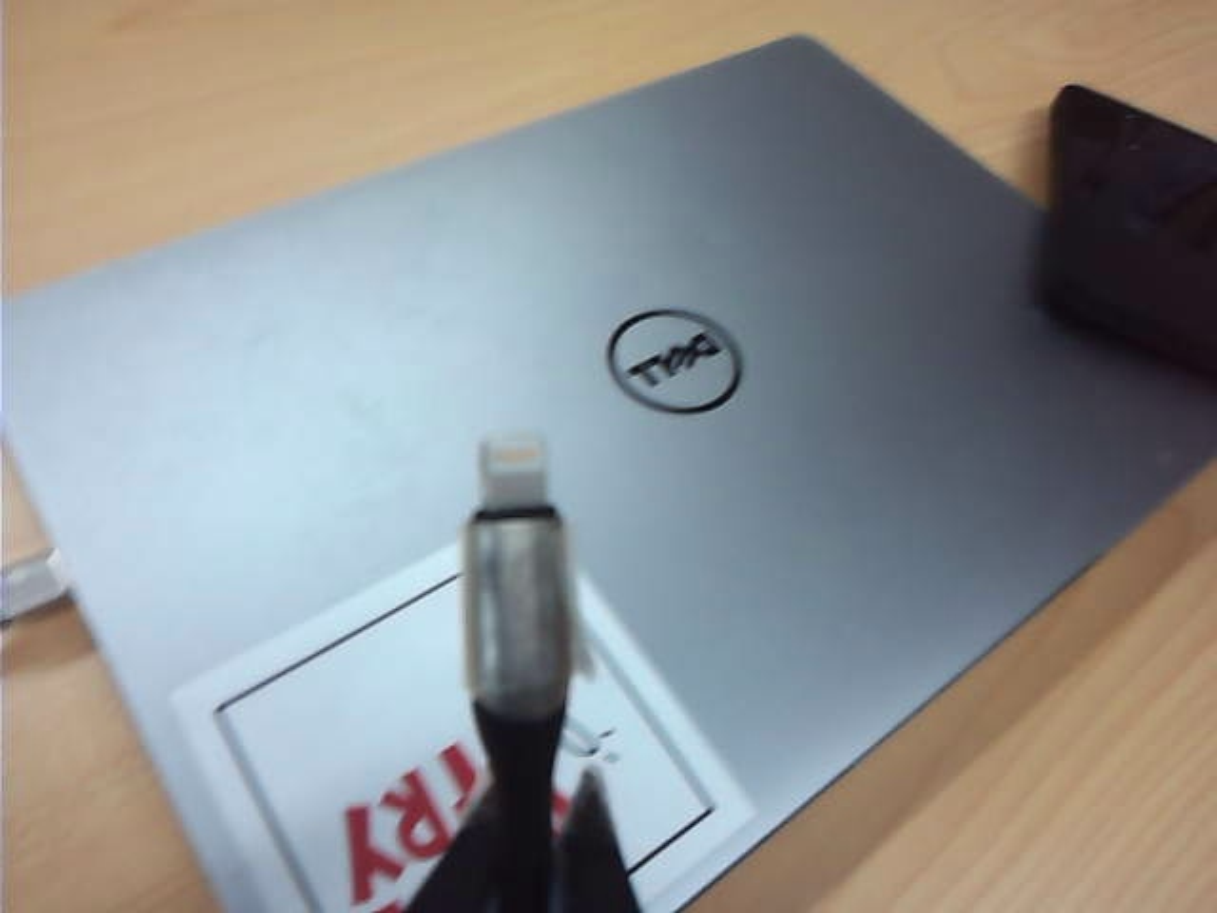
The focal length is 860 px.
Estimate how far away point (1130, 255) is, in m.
0.298
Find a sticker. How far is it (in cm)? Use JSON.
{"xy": [335, 746], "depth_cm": 18.1}
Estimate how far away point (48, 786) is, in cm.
19.0
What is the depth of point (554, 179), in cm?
29.4
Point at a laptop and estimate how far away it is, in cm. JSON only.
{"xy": [729, 276], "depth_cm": 27.7}
